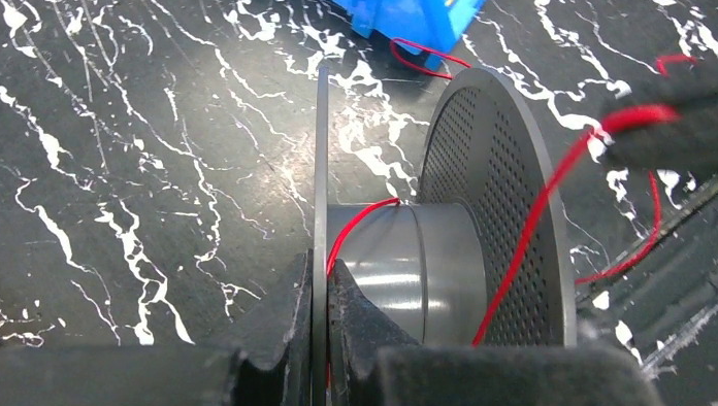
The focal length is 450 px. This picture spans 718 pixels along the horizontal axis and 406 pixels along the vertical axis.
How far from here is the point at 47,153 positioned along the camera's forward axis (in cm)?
32.7

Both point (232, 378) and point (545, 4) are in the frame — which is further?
point (545, 4)

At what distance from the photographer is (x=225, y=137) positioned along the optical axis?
341mm

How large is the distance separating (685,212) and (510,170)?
0.306 m

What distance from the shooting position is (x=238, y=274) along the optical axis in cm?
33.4

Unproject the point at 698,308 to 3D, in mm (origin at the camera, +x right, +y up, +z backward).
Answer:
(267, -83, -366)

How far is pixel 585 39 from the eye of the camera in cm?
37.5

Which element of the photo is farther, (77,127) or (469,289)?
(77,127)

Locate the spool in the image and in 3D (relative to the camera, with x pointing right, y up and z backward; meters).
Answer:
[415, 267], at (0.021, -0.024, -0.171)

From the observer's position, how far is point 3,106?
326 mm

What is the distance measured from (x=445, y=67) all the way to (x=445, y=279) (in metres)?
0.240

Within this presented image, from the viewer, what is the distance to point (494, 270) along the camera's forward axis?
6.19 inches

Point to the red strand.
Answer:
(523,240)

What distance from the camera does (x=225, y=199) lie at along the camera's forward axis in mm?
337

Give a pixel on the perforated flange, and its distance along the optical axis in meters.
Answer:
[501,194], 0.155 meters

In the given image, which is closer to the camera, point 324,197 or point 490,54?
point 324,197

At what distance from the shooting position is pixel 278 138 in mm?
345

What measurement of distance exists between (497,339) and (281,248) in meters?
0.216

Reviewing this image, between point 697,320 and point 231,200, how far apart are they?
377mm

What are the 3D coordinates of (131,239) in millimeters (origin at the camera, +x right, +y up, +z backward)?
(-174, -28, -328)
